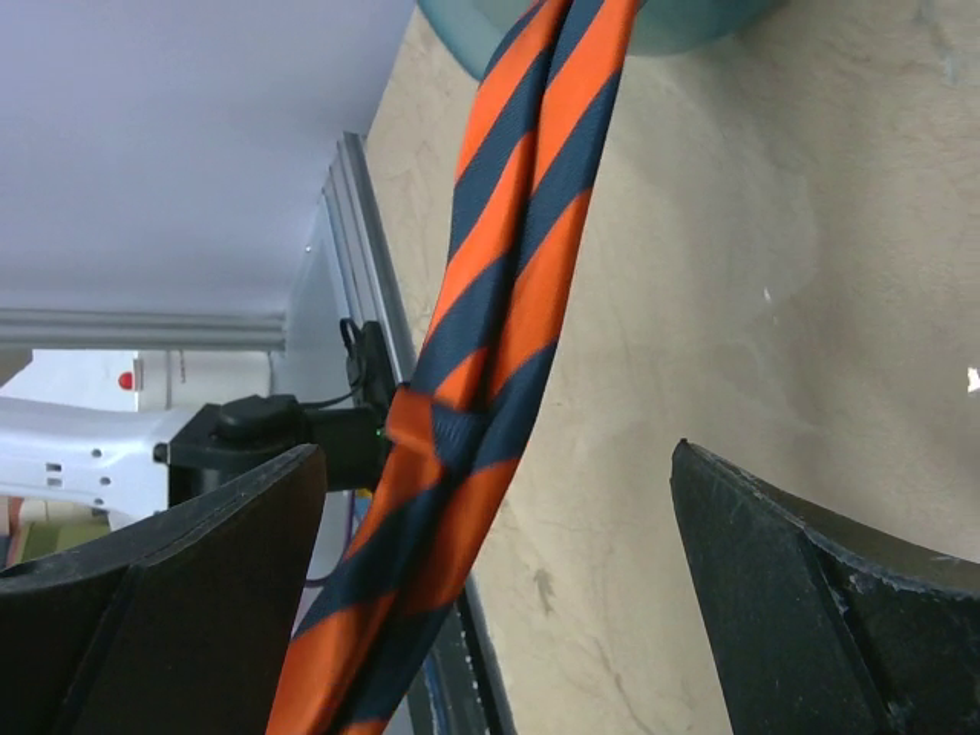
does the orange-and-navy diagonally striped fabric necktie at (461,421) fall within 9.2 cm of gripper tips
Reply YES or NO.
YES.

